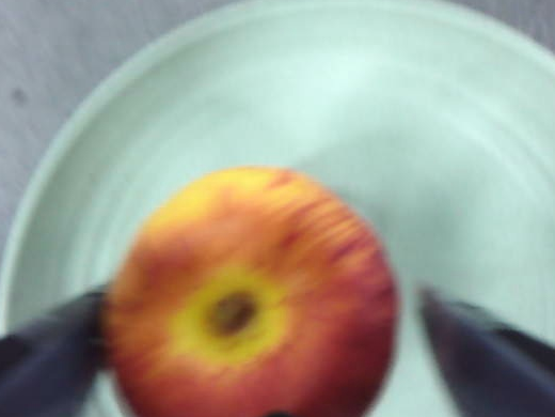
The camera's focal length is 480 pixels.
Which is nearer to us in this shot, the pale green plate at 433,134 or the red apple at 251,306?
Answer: red apple
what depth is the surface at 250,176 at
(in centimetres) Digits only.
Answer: 11.3
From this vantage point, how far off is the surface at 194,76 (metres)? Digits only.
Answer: 0.179
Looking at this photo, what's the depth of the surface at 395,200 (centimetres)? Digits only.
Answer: 16.9
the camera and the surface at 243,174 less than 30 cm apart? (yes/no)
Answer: Yes
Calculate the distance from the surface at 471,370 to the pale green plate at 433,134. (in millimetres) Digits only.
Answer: 86
